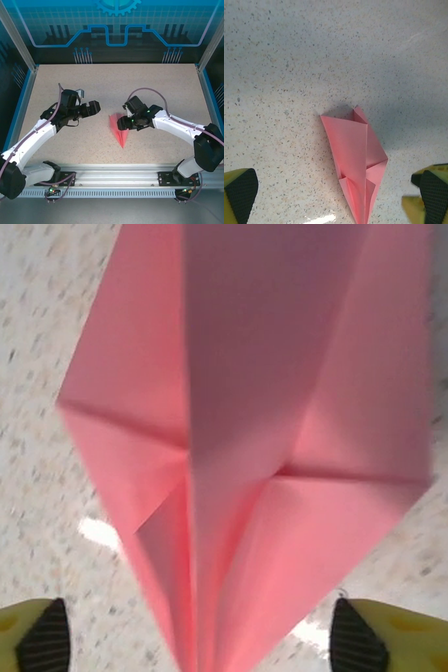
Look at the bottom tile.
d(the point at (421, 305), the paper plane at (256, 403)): 0.059 metres
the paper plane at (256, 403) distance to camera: 0.160 metres
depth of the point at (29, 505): 0.218 metres
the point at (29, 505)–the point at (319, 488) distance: 0.126 metres
